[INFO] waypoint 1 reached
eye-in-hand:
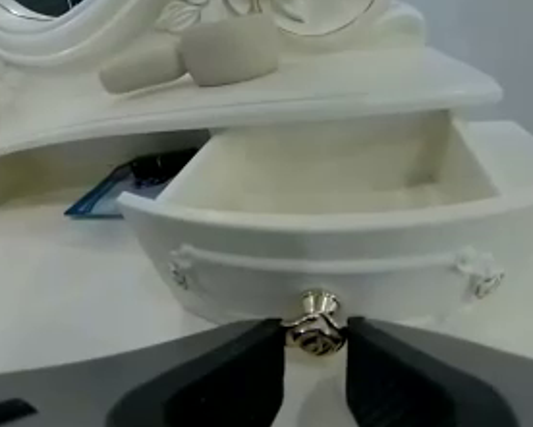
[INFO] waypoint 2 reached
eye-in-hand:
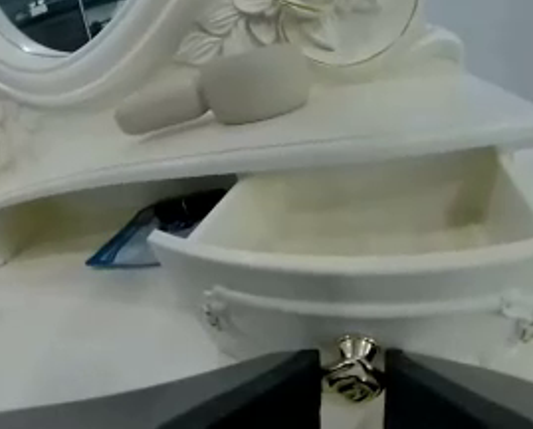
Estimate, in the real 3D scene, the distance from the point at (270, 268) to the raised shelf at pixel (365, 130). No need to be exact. They're about 0.08 meters apart.
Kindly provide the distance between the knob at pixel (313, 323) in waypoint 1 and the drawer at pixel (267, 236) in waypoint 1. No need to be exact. Just about 0.04 meters.
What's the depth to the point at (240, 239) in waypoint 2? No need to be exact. Close to 0.15 meters.
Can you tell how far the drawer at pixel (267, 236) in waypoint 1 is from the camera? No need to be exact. 0.10 meters.
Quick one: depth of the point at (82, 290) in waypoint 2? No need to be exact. Roughly 0.26 meters from the viewpoint.
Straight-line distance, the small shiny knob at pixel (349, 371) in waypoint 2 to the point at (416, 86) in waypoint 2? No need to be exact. Roughly 0.19 meters in a straight line.
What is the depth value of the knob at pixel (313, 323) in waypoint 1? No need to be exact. It's about 0.11 meters away.
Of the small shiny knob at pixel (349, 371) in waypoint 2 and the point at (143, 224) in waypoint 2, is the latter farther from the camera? yep
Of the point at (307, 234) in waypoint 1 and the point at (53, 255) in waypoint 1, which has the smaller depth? Looks like the point at (307, 234) in waypoint 1.
